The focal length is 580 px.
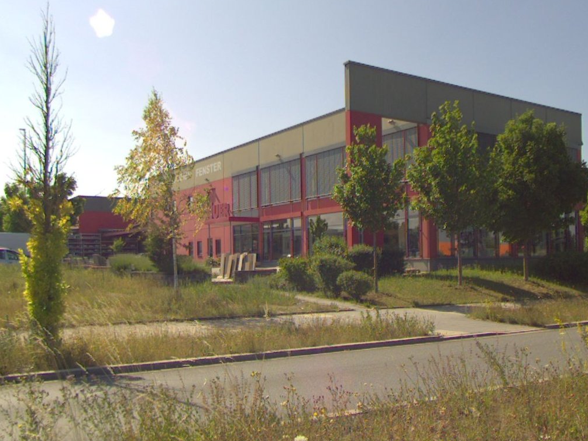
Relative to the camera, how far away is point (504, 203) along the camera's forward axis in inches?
1188

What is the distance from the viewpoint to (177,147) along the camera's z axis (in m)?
17.9

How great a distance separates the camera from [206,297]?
17938 millimetres

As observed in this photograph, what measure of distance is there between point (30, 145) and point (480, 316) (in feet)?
40.1

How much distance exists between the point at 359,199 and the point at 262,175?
29397mm

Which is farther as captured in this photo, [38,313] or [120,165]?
[120,165]

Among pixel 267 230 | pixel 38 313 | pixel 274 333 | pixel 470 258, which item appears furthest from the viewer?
pixel 267 230

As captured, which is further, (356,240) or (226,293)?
(356,240)

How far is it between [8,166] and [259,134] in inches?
1673

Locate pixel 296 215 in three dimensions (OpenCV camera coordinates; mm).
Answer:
(232, -444, 53727)

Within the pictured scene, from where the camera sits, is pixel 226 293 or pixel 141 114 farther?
pixel 226 293

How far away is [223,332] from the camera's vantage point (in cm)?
1193

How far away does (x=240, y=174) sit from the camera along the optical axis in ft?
176

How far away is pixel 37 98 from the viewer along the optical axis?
9.48m

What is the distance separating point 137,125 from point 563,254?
24.3 metres

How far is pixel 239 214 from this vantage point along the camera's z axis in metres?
50.6

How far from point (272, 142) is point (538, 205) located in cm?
2603

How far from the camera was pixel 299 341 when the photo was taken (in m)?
10.7

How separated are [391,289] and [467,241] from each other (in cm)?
1731

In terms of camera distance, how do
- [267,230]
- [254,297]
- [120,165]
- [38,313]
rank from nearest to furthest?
1. [38,313]
2. [120,165]
3. [254,297]
4. [267,230]

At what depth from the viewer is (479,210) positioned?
25.1m

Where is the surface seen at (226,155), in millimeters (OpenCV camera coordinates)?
(-6582, -6024, 56122)

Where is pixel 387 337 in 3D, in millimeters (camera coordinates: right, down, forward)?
(1869, 2266, 11567)
